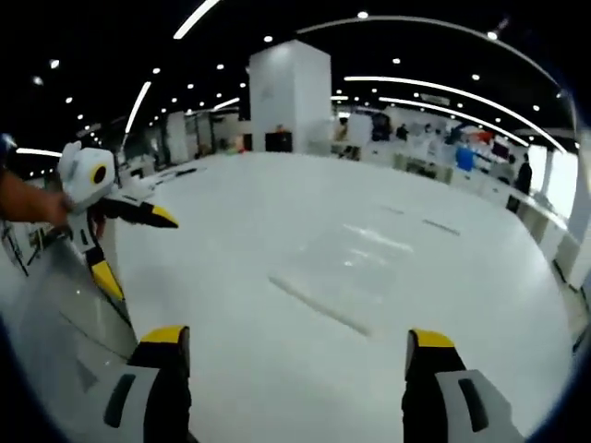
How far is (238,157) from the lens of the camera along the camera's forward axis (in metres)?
1.279

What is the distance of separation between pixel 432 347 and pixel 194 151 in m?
6.095

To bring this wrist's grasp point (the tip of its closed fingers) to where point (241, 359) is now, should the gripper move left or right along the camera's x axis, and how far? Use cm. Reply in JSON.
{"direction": "left", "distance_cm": 6.9}

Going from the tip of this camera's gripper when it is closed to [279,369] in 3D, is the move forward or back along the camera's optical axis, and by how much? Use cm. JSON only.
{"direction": "forward", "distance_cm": 3.3}

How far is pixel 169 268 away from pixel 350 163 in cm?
99.4

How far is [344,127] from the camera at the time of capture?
229.7 centimetres

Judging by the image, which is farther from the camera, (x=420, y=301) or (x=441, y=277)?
(x=441, y=277)

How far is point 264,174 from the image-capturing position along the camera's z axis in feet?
2.562

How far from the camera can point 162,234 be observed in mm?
383

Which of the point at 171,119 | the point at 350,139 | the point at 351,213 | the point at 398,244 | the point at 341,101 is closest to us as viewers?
the point at 398,244

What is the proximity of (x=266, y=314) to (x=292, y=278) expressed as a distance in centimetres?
7.1

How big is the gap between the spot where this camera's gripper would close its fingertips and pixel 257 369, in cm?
9.9

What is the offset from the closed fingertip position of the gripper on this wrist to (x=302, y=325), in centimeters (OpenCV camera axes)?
(-0.5, 4.9, 8.0)

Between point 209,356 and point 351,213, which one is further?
point 351,213

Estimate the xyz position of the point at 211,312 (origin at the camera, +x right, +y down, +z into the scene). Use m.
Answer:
(-0.109, 0.099, 0.218)

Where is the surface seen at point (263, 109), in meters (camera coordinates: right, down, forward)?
(-0.492, -1.880, 2.451)

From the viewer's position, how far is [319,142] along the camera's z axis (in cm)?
258.2

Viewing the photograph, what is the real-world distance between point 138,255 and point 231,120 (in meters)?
5.922

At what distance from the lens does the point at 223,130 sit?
16.017 feet

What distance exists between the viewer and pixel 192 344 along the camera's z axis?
0.575ft

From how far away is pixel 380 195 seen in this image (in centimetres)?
57.6

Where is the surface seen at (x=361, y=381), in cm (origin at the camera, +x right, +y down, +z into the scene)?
(6.3, 14.4, 14.4)

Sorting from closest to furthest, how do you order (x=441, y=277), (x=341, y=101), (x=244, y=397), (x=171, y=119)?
1. (x=244, y=397)
2. (x=441, y=277)
3. (x=171, y=119)
4. (x=341, y=101)

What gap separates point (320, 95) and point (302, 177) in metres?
2.468

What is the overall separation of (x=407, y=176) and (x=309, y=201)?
2.105ft

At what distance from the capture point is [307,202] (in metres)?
0.513

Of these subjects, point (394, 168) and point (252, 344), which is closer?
point (252, 344)
